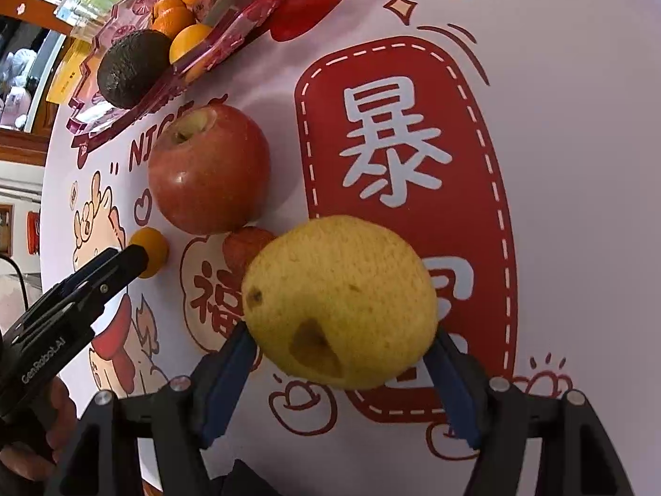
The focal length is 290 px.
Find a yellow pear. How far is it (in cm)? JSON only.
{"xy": [341, 300], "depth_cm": 8.4}
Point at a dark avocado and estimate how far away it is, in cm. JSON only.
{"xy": [137, 59], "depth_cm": 11.1}
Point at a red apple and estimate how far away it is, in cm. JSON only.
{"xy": [210, 159], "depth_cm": 10.6}
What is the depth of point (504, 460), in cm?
4.3
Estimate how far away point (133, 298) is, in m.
0.202
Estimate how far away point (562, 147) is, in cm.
10.5
